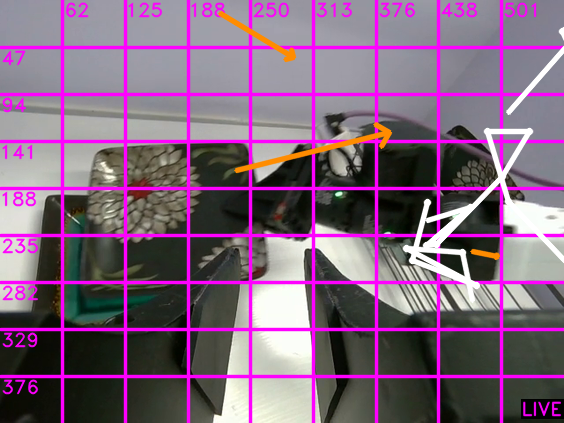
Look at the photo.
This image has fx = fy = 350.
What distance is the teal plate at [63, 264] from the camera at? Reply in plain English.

From the look of it, the teal plate at [63, 264] is 39.1 centimetres from the camera.

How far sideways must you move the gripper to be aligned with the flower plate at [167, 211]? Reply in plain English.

To line the gripper up with the flower plate at [167, 211], it needs to move 12.4 centimetres left.

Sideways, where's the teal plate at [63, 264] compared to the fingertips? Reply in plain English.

The off-center distance of the teal plate at [63, 264] from the gripper centerline is 24.8 centimetres left.

